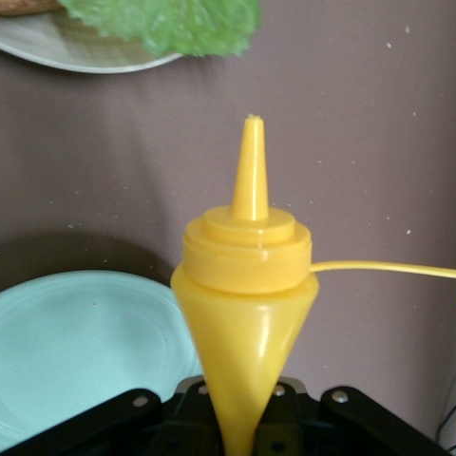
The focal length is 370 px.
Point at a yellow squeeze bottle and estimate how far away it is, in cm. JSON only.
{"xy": [245, 285], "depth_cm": 10.4}
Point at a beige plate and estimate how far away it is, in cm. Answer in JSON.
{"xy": [53, 40], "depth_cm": 19.4}
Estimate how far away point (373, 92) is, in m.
0.299
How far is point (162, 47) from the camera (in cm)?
17.8
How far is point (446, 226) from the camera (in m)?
0.400
